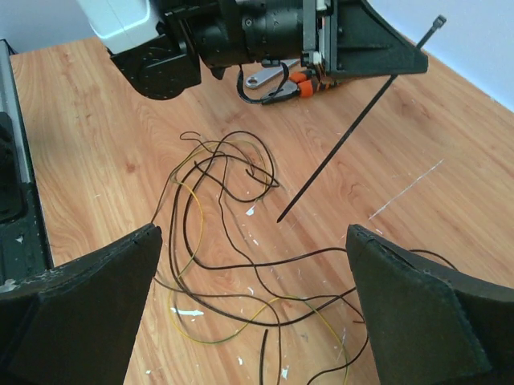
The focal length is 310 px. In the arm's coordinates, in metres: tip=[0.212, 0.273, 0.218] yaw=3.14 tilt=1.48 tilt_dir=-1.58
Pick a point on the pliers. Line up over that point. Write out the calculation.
Pliers: at (302, 84)
Going straight down, the gripper lands at: (239, 325)
Error right in the picture ≈ 0.091 m
Error up in the picture ≈ 0.362 m
Picture right, in the arm's axes = (cos(yaw), sin(yaw)) = (cos(3.14), sin(3.14)) = (-1.000, 0.002)
Picture up, in the arm's axes = (-sin(yaw), cos(yaw)) = (-0.002, -1.000)
Move = error right × picture right + error up × picture up = 0.091 × (-1.000, 0.002) + 0.362 × (-0.002, -1.000) = (-0.092, -0.362) m
New position = tip + move = (0.212, 0.273) + (-0.092, -0.362) = (0.120, -0.089) m
Length of the move = √((-0.092)² + (-0.362)²) = 0.374 m
Lined up before moving (within 0.02 m)? 0.374 ≥ 0.02, so no
